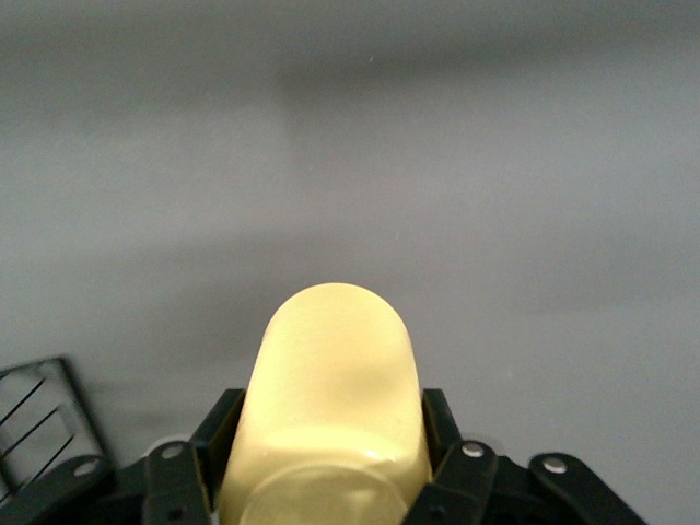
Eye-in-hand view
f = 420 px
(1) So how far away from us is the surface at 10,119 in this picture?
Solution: 39.1 centimeters
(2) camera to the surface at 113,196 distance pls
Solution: 41.1 centimeters
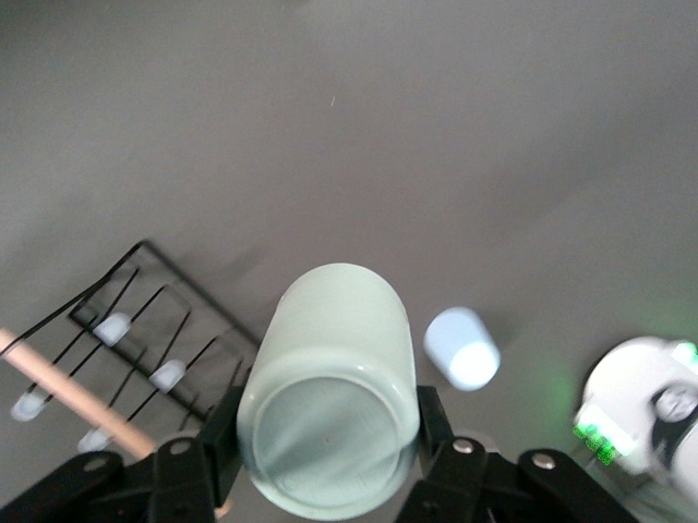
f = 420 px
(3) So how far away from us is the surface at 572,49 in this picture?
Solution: 47.9 centimeters
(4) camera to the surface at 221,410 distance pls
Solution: 13.8 centimeters
